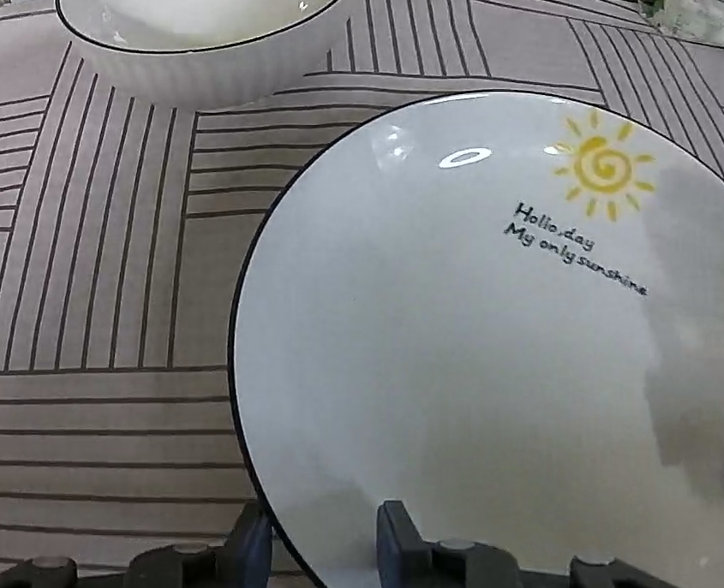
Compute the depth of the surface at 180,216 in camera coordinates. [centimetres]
23.0 cm.
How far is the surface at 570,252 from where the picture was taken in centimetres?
22.3 cm.
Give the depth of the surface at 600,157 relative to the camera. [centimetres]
22.7 cm.
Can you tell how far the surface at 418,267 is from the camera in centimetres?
21.2 cm.
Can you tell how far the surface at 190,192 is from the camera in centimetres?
23.6 cm.
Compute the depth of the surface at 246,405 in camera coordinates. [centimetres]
15.9 cm.
